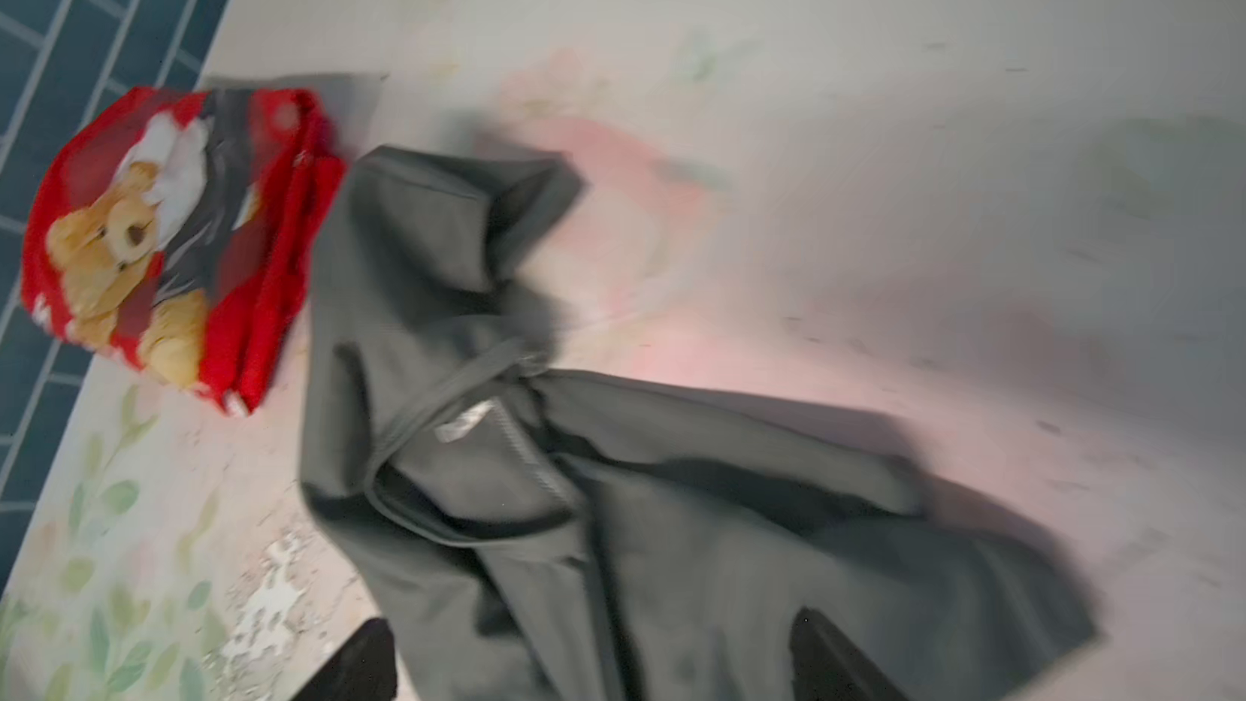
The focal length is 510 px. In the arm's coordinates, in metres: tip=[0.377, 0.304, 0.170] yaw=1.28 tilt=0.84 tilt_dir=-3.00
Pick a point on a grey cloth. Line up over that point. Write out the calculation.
Grey cloth: pixel (595, 537)
Going straight down, the gripper lands at: (706, 561)
Gap right in the picture ≈ -0.052 m
Gap up in the picture ≈ 0.006 m
Picture right, in the arm's axes = (cos(yaw), sin(yaw)) = (cos(1.28), sin(1.28)) = (0.287, 0.958)
Picture up, in the arm's axes = (-sin(yaw), cos(yaw)) = (-0.958, 0.287)
Move = gap right × picture right + gap up × picture up = -0.052 × (0.287, 0.958) + 0.006 × (-0.958, 0.287) = (-0.021, -0.048) m
Goal = tip + move = (0.377, 0.304) + (-0.021, -0.048) = (0.356, 0.256) m
Distance to move = √((-0.021)² + (-0.048)²) = 0.052 m
Already lined up (within 0.02 m)? 0.052 ≥ 0.02, so no
